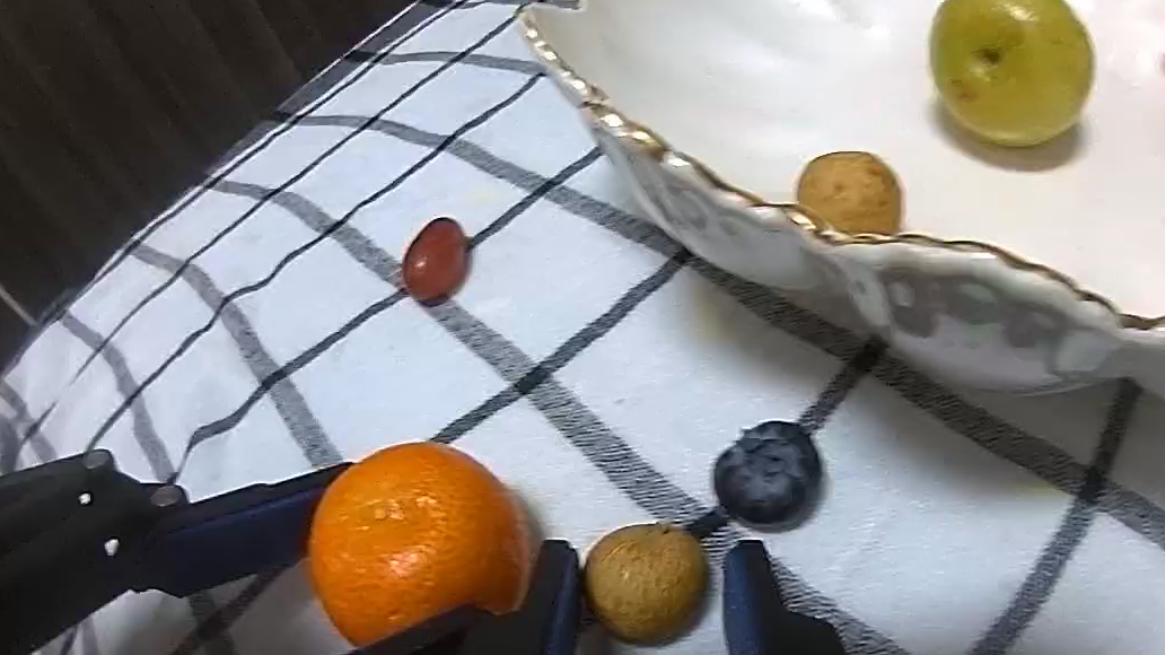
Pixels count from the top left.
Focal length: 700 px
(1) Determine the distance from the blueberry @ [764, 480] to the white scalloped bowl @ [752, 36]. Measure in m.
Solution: Roughly 0.166 metres
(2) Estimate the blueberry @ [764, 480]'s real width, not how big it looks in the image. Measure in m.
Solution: Roughly 0.021 metres
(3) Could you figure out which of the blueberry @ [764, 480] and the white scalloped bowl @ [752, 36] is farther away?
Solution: The white scalloped bowl
